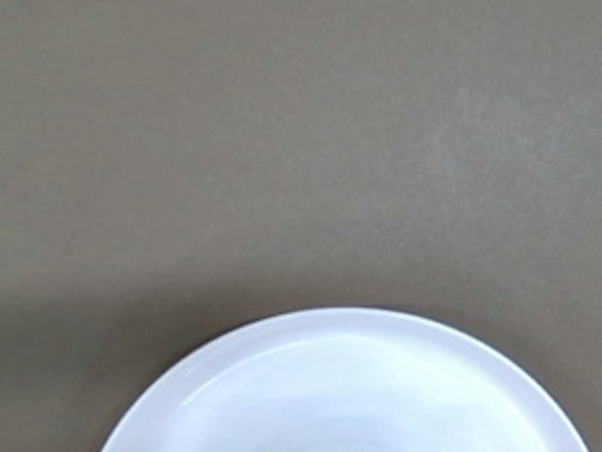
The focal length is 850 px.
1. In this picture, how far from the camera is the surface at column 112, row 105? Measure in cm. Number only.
29.6
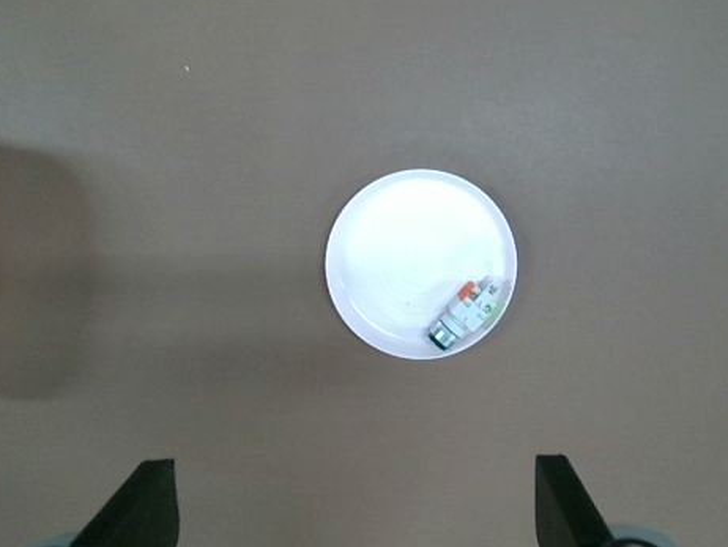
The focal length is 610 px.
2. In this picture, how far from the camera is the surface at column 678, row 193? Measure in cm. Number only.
57.4
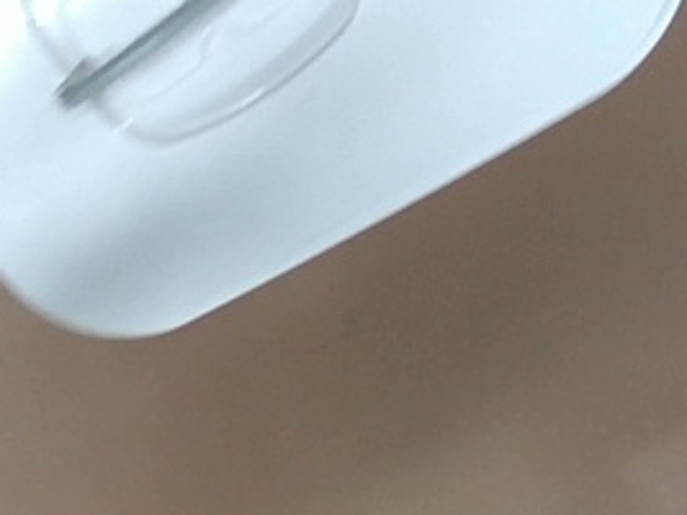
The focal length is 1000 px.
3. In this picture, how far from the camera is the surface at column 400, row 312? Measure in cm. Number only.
63.1
